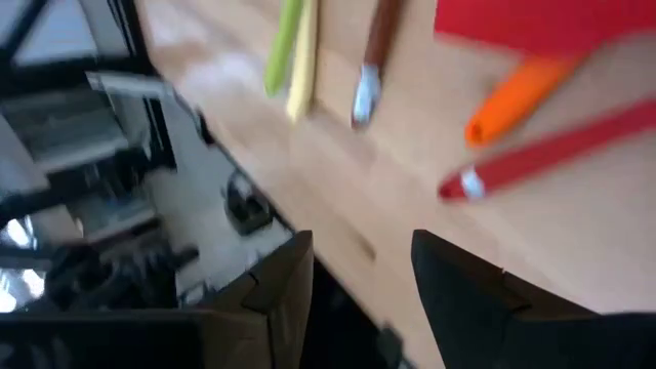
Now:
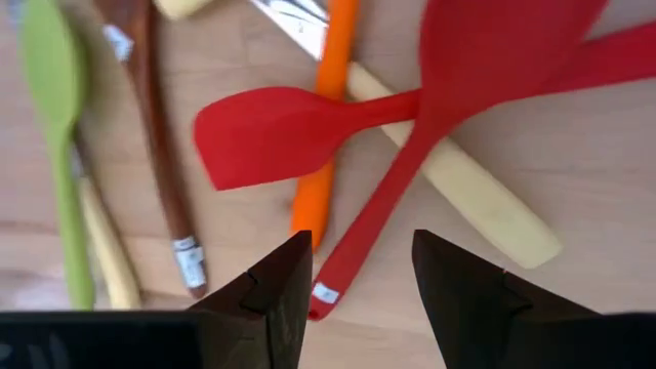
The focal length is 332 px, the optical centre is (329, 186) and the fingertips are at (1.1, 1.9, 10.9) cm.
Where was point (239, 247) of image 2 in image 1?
[413, 100]
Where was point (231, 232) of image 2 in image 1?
[415, 82]
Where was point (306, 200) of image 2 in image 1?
[509, 95]
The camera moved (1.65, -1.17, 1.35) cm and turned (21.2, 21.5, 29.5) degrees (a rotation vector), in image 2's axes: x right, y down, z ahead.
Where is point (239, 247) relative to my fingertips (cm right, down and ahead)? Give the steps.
Same point in image 1: (413, 100)
Lens distortion: small
With the camera's turn undone = (413, 100) rotated by (-21.2, -21.5, -29.5) degrees = (270, 224)
Parallax in x = 270 - 239 = 31 px
Pixels from centre = 270 - 329 = -59 px
Depth = (focal length * move right - pixels from centre * move ahead) / parallax = (332 * 1.65 - (-59) * 1.35) / 31 = (547.8 - (-79.65)) / 31 = 627.45 / 31 = 20.2 cm
Right of the camera = (x - centre x) * depth / focal length = (239 - 329) * 20.2 / 332 = -5.5 cm
Down from the camera = (y - centre y) * depth / focal length = (247 - 186) * 20.2 / 332 = 3.7 cm
Offset = (right, down, depth) - fingertips = (-5.5, 3.7, 20.2) - (1.1, 1.9, 10.9) = (-6.6, 1.8, 9.3) cm
Between the fingers? no
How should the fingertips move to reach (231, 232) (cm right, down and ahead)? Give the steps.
Same point in image 1: (415, 82)
Lens distortion: small
With the camera's turn undone = (415, 82) rotated by (-21.2, -21.5, -29.5) degrees = (263, 209)
Parallax in x = 263 - 231 = 32 px
Pixels from centre = 263 - 329 = -66 px
Depth = (focal length * move right - pixels from centre * move ahead) / parallax = (332 * 1.65 - (-66) * 1.35) / 32 = (547.8 - (-89.1)) / 32 = 636.9 / 32 = 19.9 cm
Right of the camera = (x - centre x) * depth / focal length = (231 - 329) * 19.9 / 332 = -5.9 cm
Down from the camera = (y - centre y) * depth / focal length = (232 - 186) * 19.9 / 332 = 2.8 cm
Offset = (right, down, depth) - fingertips = (-5.9, 2.8, 19.9) - (1.1, 1.9, 10.9) = (-7.0, 0.9, 9.0) cm
Between the fingers? no
